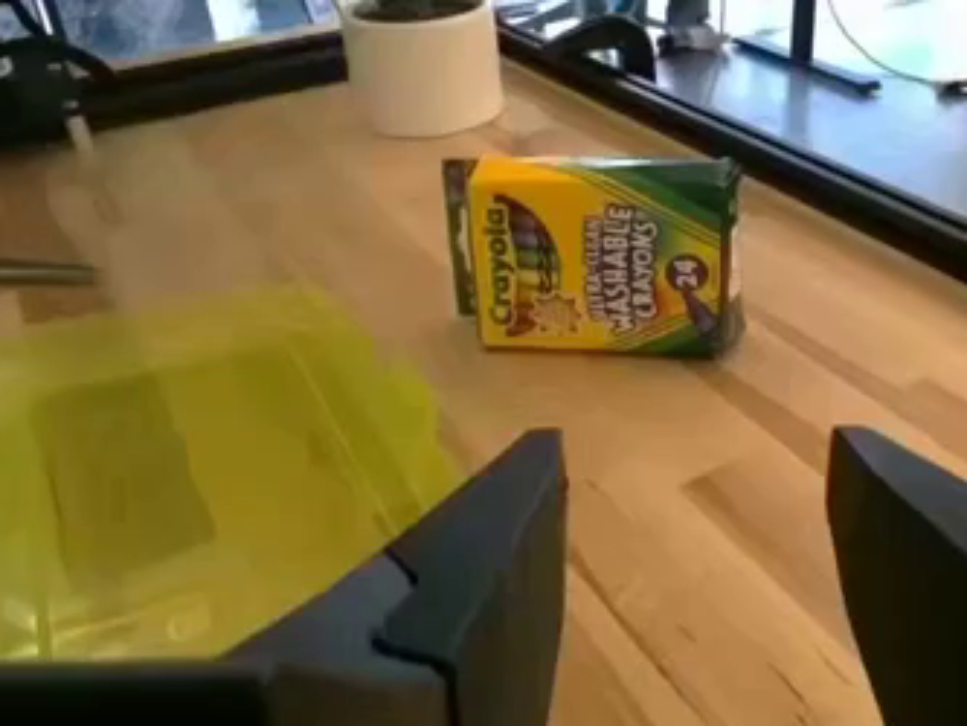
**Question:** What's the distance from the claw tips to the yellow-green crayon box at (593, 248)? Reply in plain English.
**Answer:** It measures 255 millimeters.

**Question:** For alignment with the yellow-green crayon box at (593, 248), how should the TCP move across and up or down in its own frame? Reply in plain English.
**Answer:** Move 22 millimeters left and 51 millimeters down.

